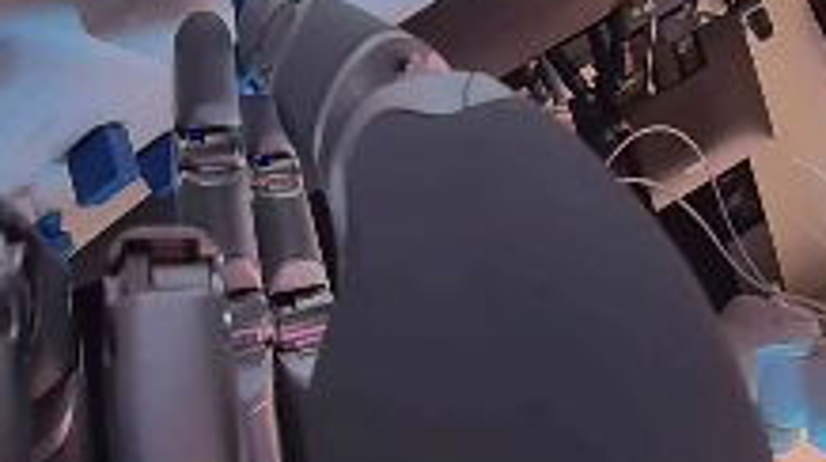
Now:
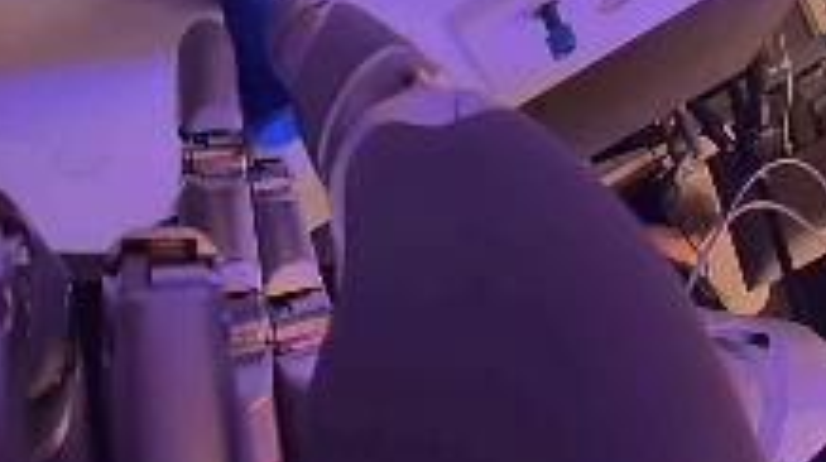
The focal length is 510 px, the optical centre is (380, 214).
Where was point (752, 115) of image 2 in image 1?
[613, 60]
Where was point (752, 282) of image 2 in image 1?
hidden
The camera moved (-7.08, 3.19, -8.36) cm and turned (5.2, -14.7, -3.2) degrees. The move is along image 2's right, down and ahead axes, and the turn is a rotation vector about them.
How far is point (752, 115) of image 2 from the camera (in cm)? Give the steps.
In image 1: (613, 60)
Lens distortion: too large to triangulate
Depth by eye ~ 69.5 cm
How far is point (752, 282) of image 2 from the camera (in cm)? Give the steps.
In image 1: hidden, so can't triangulate
Depth by eye ~ 129.7 cm
